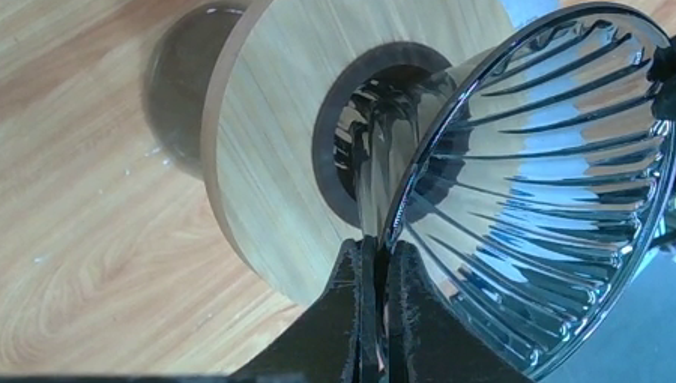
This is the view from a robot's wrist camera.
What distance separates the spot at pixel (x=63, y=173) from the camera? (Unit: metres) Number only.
0.295

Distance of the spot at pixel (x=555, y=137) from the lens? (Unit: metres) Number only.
0.185

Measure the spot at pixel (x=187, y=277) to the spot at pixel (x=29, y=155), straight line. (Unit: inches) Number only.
3.8

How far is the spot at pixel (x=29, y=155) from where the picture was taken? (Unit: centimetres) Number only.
28.6

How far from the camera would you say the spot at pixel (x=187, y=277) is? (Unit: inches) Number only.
13.4

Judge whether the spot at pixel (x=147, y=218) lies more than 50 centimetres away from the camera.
no

